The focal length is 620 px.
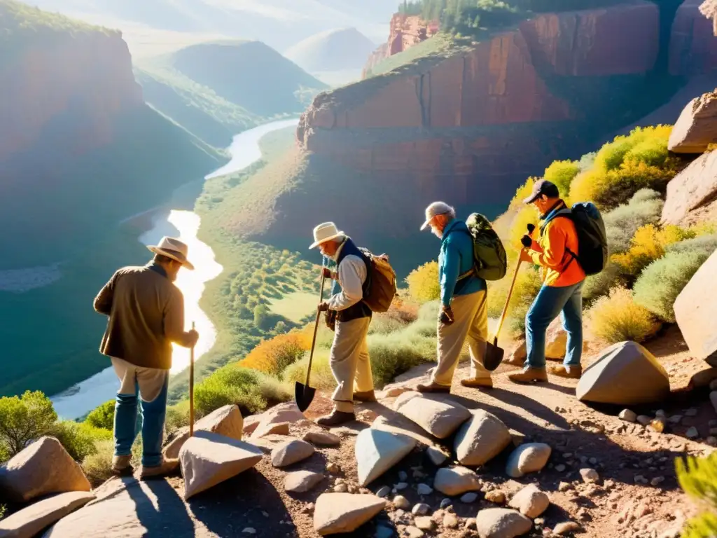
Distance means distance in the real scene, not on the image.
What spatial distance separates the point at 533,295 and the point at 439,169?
162ft

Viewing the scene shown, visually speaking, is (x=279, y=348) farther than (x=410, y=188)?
No

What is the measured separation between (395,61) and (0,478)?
238 feet

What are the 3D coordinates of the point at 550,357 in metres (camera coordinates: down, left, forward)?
(1.20, -2.60, 8.44)

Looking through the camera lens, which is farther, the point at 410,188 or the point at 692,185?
the point at 410,188

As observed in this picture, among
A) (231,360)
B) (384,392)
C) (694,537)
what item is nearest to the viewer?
(694,537)

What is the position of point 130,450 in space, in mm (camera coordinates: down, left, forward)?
(1608, 2017, 5504)

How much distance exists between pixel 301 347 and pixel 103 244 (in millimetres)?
46504

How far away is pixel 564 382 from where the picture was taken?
6.97 meters

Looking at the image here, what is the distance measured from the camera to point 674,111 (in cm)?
5900

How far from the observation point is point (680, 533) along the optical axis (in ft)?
12.6

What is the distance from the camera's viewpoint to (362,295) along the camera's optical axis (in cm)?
602

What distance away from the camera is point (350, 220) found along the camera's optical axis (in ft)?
189

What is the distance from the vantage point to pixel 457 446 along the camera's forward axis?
530cm

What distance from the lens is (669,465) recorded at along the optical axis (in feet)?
15.6

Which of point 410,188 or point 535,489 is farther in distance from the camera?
point 410,188

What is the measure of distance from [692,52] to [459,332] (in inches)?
2682

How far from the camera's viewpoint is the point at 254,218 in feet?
195

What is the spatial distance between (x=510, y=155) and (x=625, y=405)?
56.9 m

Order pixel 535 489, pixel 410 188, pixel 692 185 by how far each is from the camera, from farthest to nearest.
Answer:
pixel 410 188, pixel 692 185, pixel 535 489

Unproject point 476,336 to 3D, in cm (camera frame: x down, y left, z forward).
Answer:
(73, -127, 672)

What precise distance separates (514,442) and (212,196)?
234 ft

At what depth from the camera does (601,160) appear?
1747 centimetres
